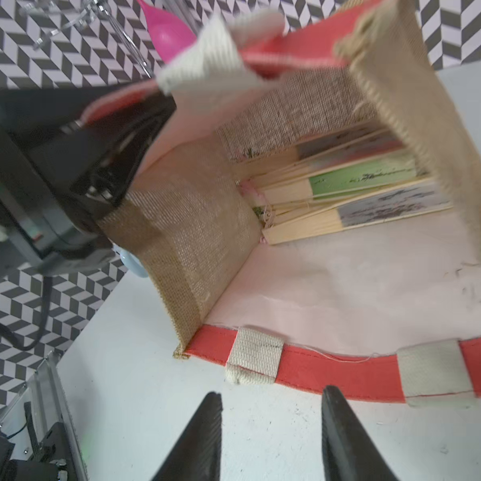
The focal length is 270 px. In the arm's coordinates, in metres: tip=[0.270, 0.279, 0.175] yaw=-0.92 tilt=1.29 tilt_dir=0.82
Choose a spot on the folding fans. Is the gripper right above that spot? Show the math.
Folding fans: at (362, 183)
Where the gripper would land: (358, 470)
Offset right in the picture: about 0.074 m
Offset up in the picture: about 0.188 m
Picture right, in the arm's axes = (cos(yaw), sin(yaw)) = (cos(-0.92), sin(-0.92)) = (0.606, -0.796)
Picture up, in the arm's axes = (-sin(yaw), cos(yaw)) = (0.796, 0.606)
Move = offset right * picture right + offset up * picture up = 0.074 * (0.606, -0.796) + 0.188 * (0.796, 0.606) = (0.194, 0.055) m
New position = tip + move = (0.270, 0.279) + (0.194, 0.055) = (0.464, 0.334) m
Distance to move = sqrt(0.194^2 + 0.055^2) = 0.202 m
Lined up (within 0.02 m)? 0.202 >= 0.02, so no
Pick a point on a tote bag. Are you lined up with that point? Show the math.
Tote bag: at (204, 233)
Where the gripper would land: (358, 470)
Offset right in the picture: about -0.063 m
Offset up in the picture: about 0.143 m
Picture right, in the arm's axes = (cos(yaw), sin(yaw)) = (cos(-0.92), sin(-0.92)) = (0.606, -0.796)
Picture up, in the arm's axes = (-sin(yaw), cos(yaw)) = (0.796, 0.606)
Move = offset right * picture right + offset up * picture up = -0.063 * (0.606, -0.796) + 0.143 * (0.796, 0.606) = (0.076, 0.137) m
New position = tip + move = (0.270, 0.279) + (0.076, 0.137) = (0.346, 0.416) m
Distance to move = sqrt(0.076^2 + 0.137^2) = 0.157 m
Lined up (within 0.02 m)? 0.157 >= 0.02, so no
